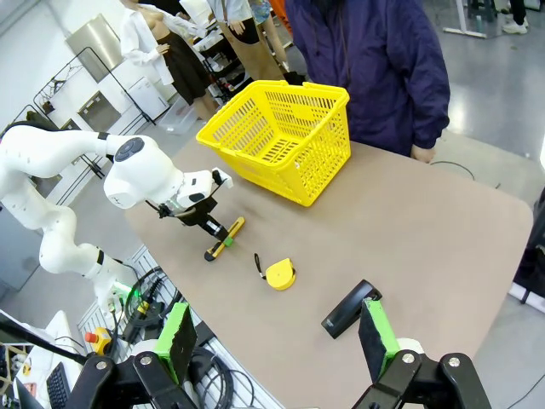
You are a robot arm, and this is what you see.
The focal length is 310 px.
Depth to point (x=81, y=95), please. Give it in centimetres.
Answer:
about 326.8 cm
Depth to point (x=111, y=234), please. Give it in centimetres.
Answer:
about 276.4 cm
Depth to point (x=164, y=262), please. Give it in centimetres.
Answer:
about 99.7 cm
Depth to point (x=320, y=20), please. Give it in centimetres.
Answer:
about 61.1 cm
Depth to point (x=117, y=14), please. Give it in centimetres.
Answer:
about 305.3 cm
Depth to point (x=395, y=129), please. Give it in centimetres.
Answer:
about 73.3 cm
